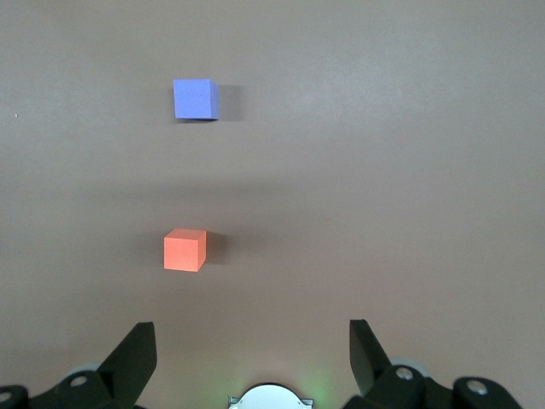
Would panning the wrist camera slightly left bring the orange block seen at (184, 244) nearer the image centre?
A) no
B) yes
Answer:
B
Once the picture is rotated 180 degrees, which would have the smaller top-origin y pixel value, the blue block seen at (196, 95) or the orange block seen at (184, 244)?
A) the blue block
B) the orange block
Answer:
B
